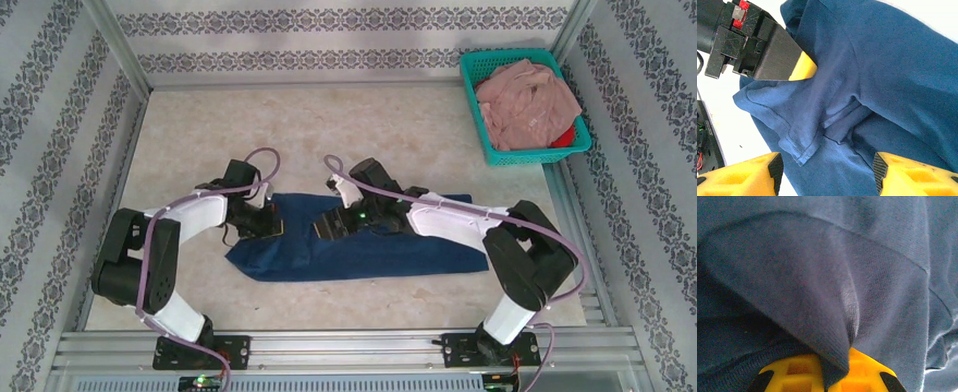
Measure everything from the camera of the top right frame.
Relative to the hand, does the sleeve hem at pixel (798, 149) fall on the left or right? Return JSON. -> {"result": "left"}
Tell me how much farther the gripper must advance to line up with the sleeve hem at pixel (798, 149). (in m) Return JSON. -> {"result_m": 0.072}
